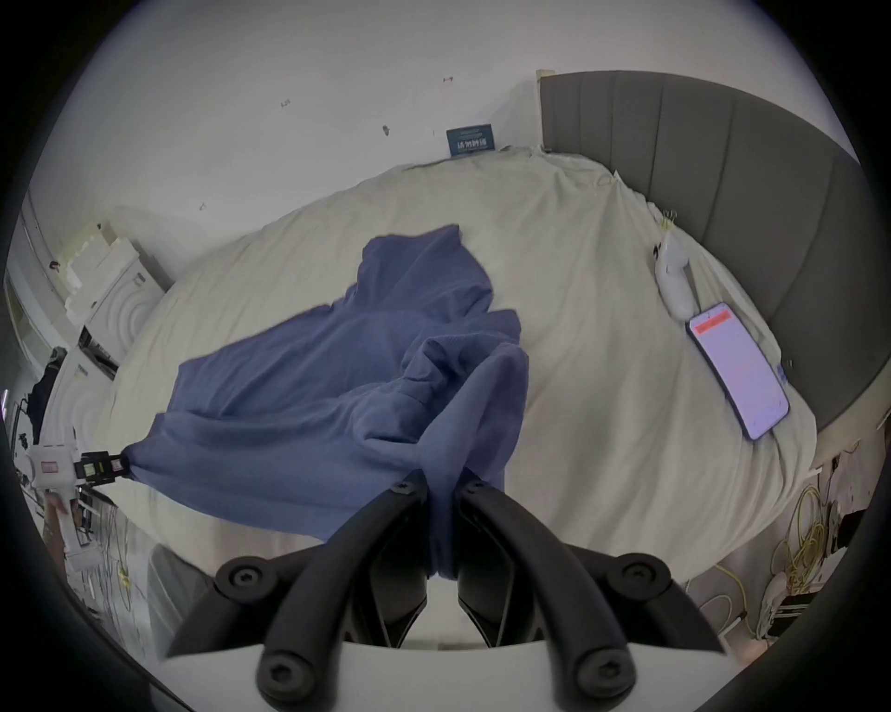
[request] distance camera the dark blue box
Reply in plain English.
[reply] That's 80.2cm.
